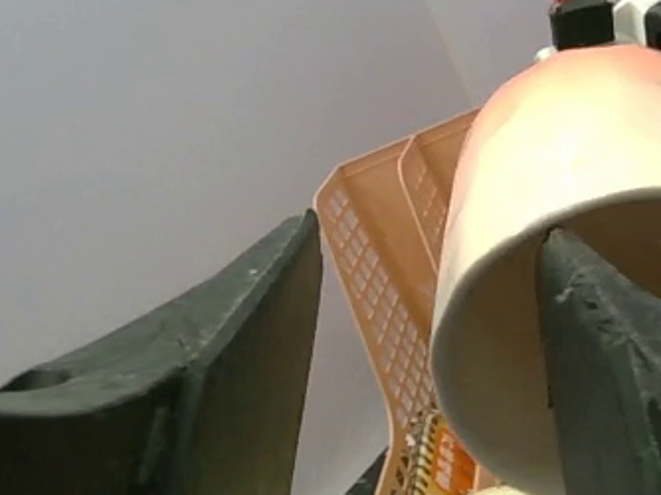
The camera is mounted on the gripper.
### Please estimate the fingertips' distance from the mug at (x=612, y=145). [meters] Format: JSON
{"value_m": 0.042}

